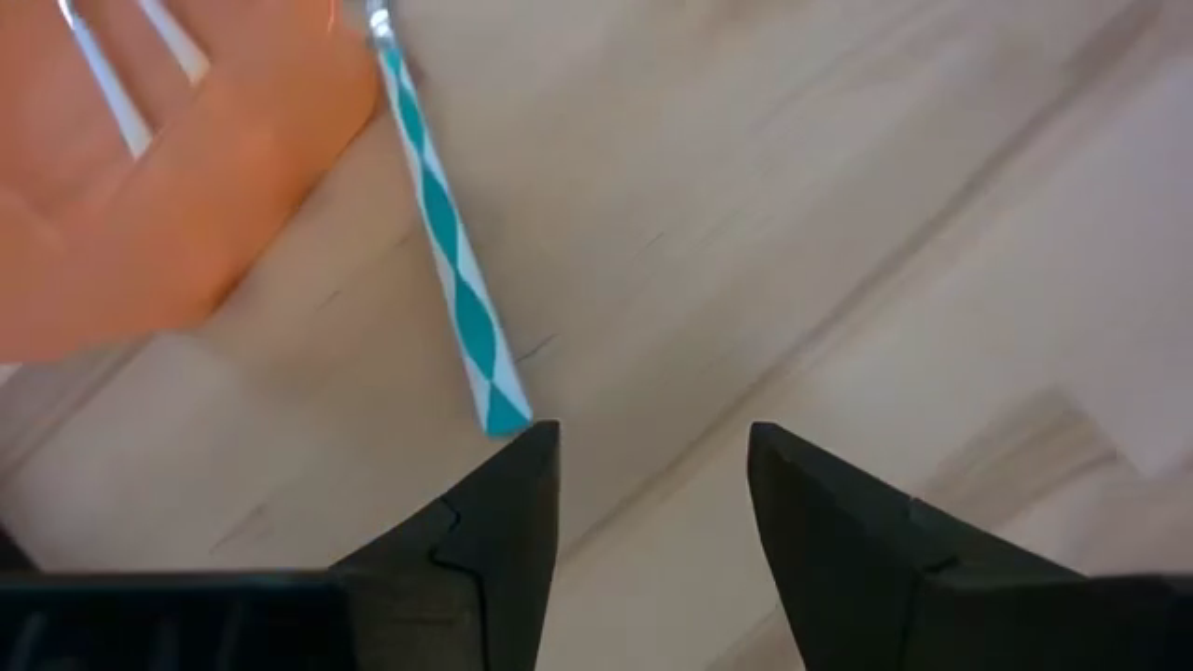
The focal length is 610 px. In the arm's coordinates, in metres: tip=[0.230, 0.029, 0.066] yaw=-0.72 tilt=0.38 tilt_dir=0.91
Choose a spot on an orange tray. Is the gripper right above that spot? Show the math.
Orange tray: pixel (135, 235)
Spot straight below the gripper: (642, 410)
Gap right in the picture ≈ -0.122 m
Gap up in the picture ≈ 0.046 m
Picture right, in the arm's axes = (cos(yaw), sin(yaw)) = (cos(-0.72), sin(-0.72)) = (0.752, -0.659)
Picture up, in the arm's axes = (-sin(yaw), cos(yaw)) = (0.659, 0.752)
Move = gap right × picture right + gap up × picture up = -0.122 × (0.752, -0.659) + 0.046 × (0.659, 0.752) = (-0.061, 0.115) m
Target = tip + move = (0.230, 0.029) + (-0.061, 0.115) = (0.169, 0.144) m
Distance to move = √((-0.061)² + 0.115²) = 0.130 m
Lined up (within 0.02 m)? 0.130 ≥ 0.02, so no
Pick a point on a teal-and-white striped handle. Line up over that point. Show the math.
Teal-and-white striped handle: pixel (504, 407)
Spot straight below the gripper: (642, 410)
Gap right in the picture ≈ -0.041 m
Gap up in the picture ≈ 0.003 m
Picture right, in the arm's axes = (cos(yaw), sin(yaw)) = (cos(-0.72), sin(-0.72)) = (0.752, -0.659)
Picture up, in the arm's axes = (-sin(yaw), cos(yaw)) = (0.659, 0.752)
Move = gap right × picture right + gap up × picture up = -0.041 × (0.752, -0.659) + 0.003 × (0.659, 0.752) = (-0.029, 0.029) m
Target = tip + move = (0.230, 0.029) + (-0.029, 0.029) = (0.201, 0.058) m
Distance to move = √((-0.029)² + 0.029²) = 0.041 m
Lined up already (within 0.02 m)? 0.041 ≥ 0.02, so no
